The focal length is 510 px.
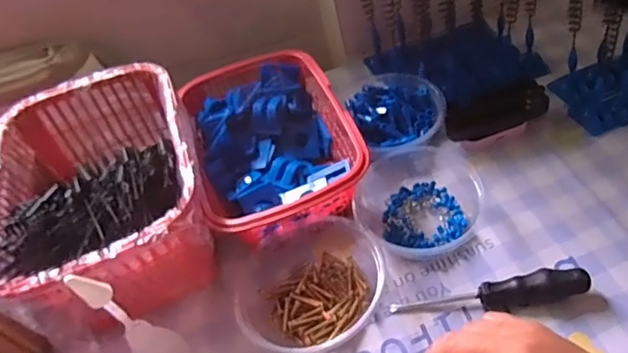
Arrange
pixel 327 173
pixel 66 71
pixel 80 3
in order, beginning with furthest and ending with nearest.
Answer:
pixel 80 3
pixel 66 71
pixel 327 173

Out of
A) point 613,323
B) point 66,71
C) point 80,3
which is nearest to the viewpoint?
point 613,323

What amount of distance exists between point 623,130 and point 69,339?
1.721 ft

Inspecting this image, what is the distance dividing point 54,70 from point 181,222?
282 millimetres

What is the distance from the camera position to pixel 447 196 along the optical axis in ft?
1.558

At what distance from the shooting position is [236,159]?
1.710 ft

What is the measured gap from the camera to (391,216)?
0.476 meters

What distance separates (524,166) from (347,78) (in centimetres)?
25.4

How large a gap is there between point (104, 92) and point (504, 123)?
1.327ft

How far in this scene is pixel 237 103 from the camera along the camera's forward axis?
0.552 m

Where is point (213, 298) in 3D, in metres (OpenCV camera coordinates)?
(-0.079, 0.101, 0.469)

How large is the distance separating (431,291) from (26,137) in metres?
0.395

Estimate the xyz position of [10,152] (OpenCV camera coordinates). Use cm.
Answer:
(-25.8, -2.5, 51.0)

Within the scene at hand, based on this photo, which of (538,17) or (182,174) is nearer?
(182,174)

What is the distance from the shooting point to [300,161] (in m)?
0.520

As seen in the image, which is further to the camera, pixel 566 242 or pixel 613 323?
pixel 566 242

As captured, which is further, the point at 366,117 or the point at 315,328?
the point at 366,117

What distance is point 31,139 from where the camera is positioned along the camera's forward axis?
536mm

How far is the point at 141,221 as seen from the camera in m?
0.410

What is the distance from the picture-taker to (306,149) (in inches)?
21.69

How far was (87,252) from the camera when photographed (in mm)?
393

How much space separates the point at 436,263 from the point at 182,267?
0.209 m

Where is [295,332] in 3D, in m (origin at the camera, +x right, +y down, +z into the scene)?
(-0.010, 0.121, 0.425)
